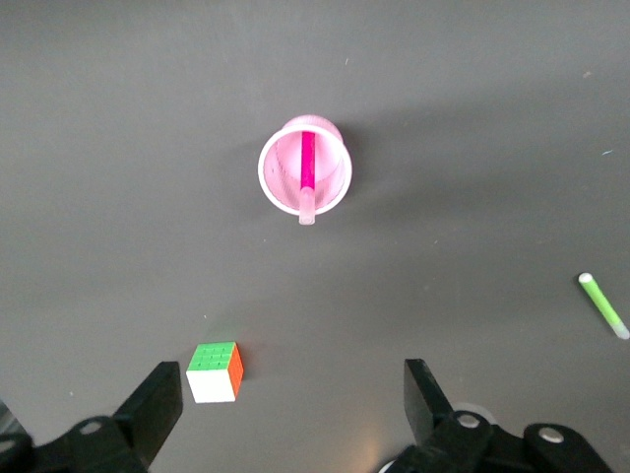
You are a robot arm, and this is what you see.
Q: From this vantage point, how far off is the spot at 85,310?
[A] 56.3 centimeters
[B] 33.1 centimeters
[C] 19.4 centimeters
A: A
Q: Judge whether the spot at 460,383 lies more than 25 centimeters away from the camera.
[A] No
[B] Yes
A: B
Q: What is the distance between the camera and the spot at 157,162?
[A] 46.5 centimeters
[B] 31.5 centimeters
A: A
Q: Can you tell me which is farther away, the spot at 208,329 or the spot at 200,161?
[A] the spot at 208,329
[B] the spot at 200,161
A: A
